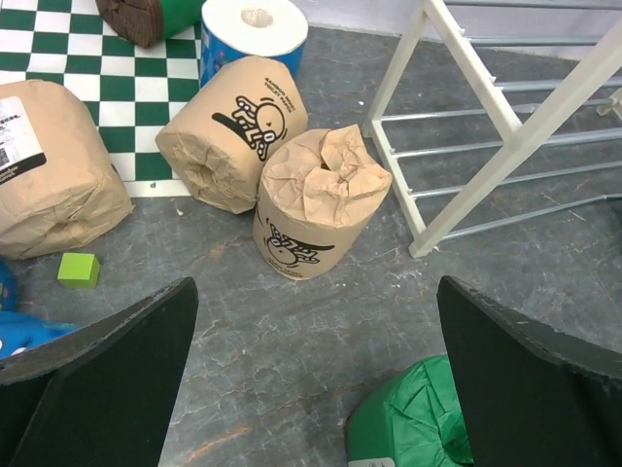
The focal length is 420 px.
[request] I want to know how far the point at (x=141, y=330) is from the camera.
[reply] Around 10.2cm
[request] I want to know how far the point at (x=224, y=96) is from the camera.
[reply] Around 38.2cm
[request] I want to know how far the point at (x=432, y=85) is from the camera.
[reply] Around 62.2cm
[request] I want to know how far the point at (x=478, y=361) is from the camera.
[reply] Around 11.0cm
